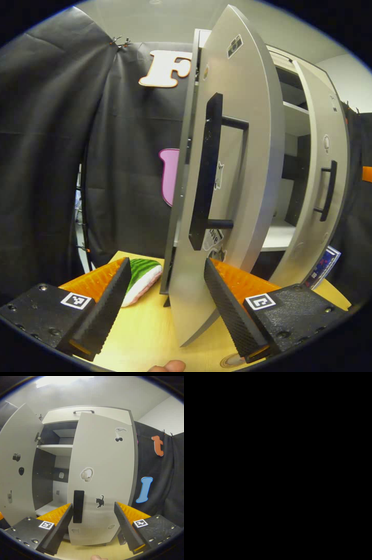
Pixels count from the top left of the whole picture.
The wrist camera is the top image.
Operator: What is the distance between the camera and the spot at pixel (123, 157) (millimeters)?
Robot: Estimated at 643 millimeters.
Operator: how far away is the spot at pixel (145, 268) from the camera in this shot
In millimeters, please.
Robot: Its depth is about 461 millimeters.
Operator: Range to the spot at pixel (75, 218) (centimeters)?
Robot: The depth is 58.9 centimeters.
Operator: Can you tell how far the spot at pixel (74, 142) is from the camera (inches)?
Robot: Depth: 18.5 inches.
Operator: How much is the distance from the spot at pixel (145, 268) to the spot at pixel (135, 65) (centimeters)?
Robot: ~98.9 centimeters
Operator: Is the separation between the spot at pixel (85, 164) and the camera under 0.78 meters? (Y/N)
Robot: Y
